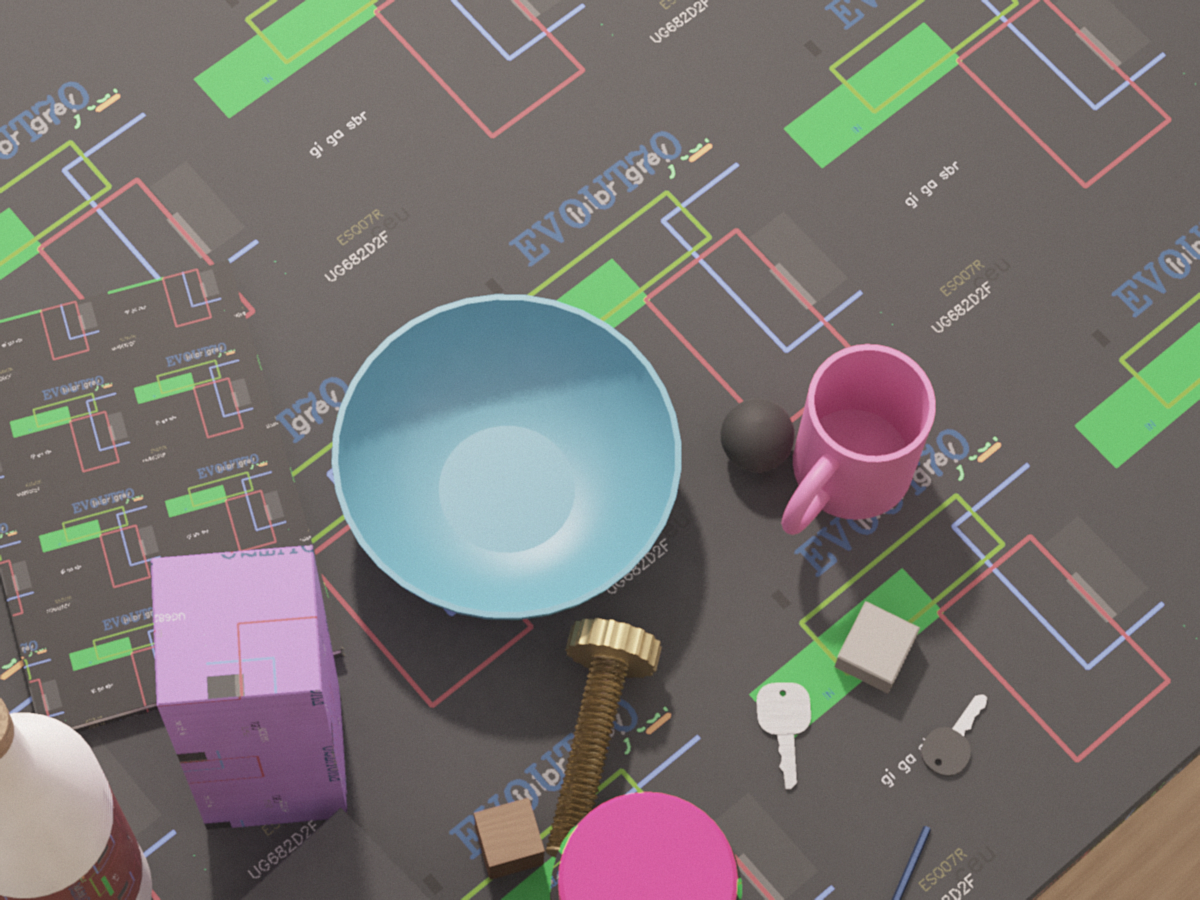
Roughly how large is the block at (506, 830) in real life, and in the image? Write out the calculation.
True size ≈ 3.5 cm
Opposite edges: (500, 806), (518, 871)
Size in the image = √((518 - 500)² + (871 - 806)²) = 67 px
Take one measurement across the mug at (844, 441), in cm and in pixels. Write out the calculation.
True size ≈ 6.3 cm
Opposite edges: (799, 430), (918, 460)
Size in the image = √((918 - 799)² + (460 - 430)²) = 123 px
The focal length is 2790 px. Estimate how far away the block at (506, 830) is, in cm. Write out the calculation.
Distance = focal length · true size / size in the image = 2790 · 3.5 / 67 = 145.7 cm
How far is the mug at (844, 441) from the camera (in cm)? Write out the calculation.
Distance = focal length · true size / size in the image = 2790 · 6.3 / 123 = 142.9 cm
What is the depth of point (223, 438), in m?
1.50
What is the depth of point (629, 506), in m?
1.48
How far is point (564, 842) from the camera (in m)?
1.31
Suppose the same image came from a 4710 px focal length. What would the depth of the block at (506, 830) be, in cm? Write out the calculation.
Distance = focal length · true size / size in the image = 4710 · 3.5 / 67 = 246.0 cm
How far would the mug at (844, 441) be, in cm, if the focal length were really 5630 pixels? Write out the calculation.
Distance = focal length · true size / size in the image = 5630 · 6.3 / 123 = 288.4 cm
